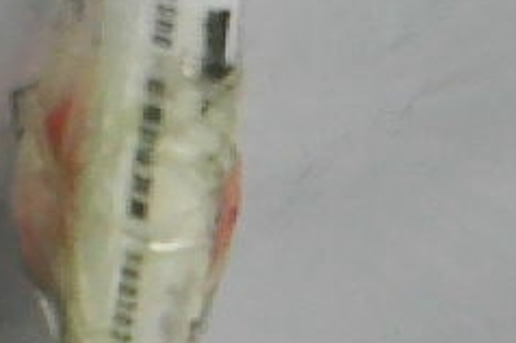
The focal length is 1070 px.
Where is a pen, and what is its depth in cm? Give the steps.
Position in the image: (124, 189)
Edge pixels: (22, 249), (221, 266)
Apparent size = √((221 − 22)² + (266 − 249)²) = 200 px
Real size ≈ 2.1 cm
Distance = focal length × real size ÷ apparent size = 1070 × 2.1 ÷ 200 = 11.2 cm
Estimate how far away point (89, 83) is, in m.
0.106
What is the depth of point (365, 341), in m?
0.184
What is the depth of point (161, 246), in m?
0.106
